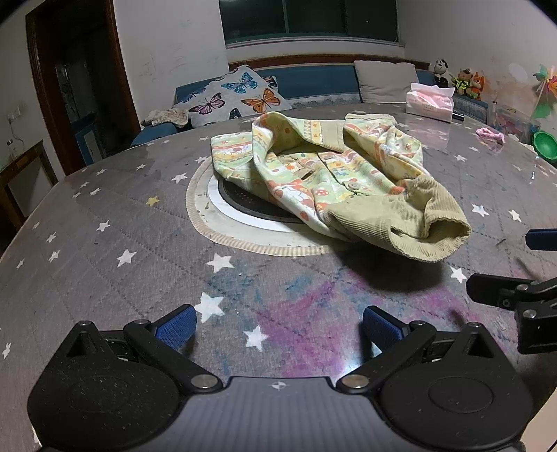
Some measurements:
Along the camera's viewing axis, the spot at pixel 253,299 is 183 millimeters out.
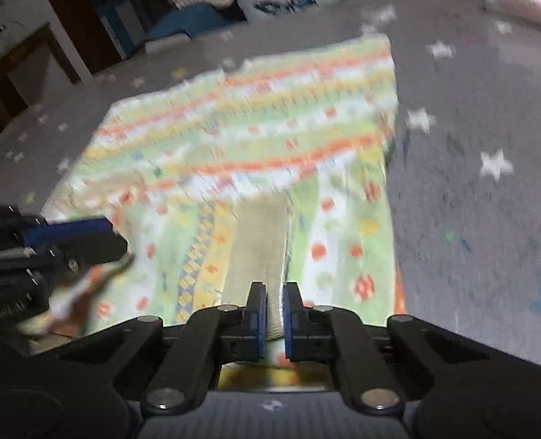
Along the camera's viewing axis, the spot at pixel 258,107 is 326 millimeters out.
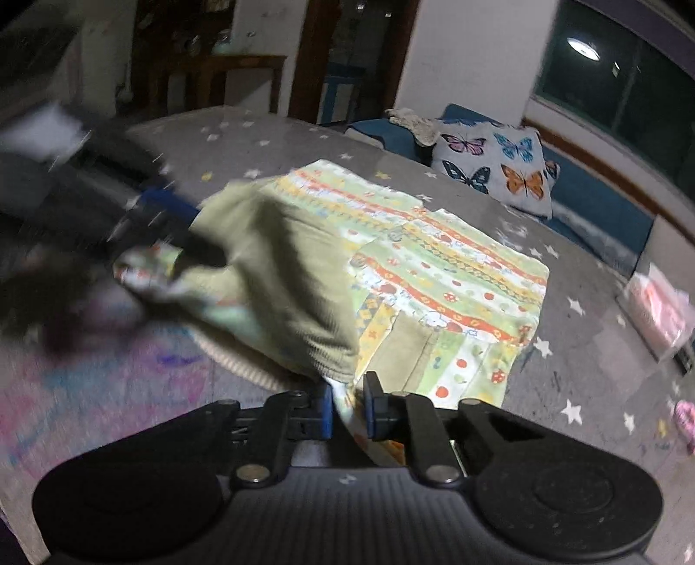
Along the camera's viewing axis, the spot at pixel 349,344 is 136 millimeters out.
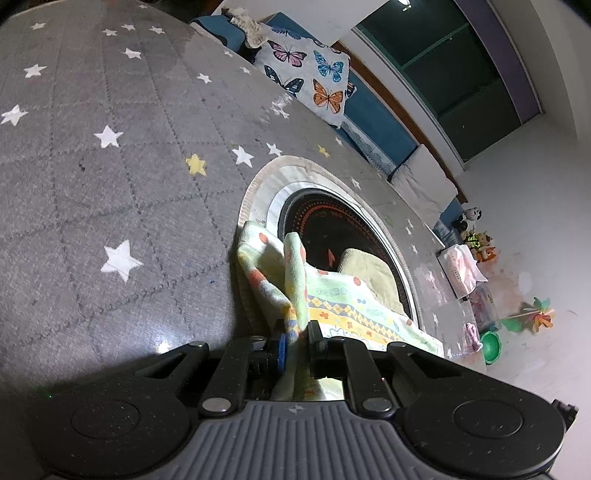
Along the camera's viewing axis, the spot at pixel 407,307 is 372 millimeters out.
